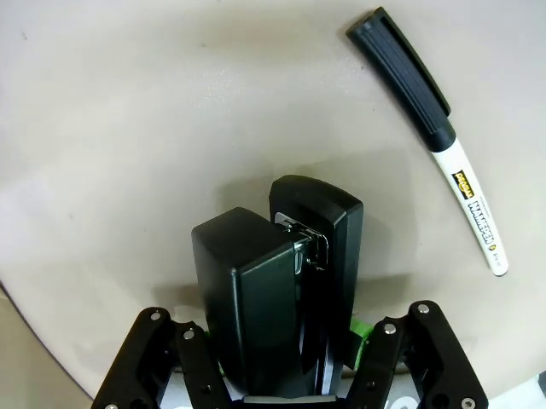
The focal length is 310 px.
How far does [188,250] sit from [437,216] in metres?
0.10

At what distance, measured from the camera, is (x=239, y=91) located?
9.2 centimetres

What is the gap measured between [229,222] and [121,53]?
66mm

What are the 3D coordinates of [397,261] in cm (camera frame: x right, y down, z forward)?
(5.4, 2.1, 12.6)

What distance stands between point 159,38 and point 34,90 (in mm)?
54

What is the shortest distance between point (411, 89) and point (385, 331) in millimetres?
80

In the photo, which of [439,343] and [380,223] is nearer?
[439,343]

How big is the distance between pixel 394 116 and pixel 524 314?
7.20 inches

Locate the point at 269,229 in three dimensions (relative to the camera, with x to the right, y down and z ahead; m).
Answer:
(-0.001, 0.005, 0.085)

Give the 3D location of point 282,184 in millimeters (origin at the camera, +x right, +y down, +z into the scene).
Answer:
(3, -9, 100)

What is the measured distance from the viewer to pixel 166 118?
0.310ft

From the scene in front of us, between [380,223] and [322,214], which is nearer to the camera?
[322,214]

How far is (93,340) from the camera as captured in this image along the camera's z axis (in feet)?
0.48

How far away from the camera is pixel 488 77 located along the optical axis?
8.9 cm

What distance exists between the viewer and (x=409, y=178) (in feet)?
0.35

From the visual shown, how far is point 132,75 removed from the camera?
0.284 ft

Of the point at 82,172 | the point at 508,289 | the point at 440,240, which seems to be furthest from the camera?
the point at 508,289

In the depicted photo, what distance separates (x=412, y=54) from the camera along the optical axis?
8.1 cm

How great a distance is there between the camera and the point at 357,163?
105 mm

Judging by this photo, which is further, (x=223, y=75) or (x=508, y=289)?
(x=508, y=289)

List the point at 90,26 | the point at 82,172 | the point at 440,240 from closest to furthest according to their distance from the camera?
1. the point at 90,26
2. the point at 82,172
3. the point at 440,240

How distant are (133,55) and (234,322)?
3.42 inches

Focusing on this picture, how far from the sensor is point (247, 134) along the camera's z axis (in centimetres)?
9.9
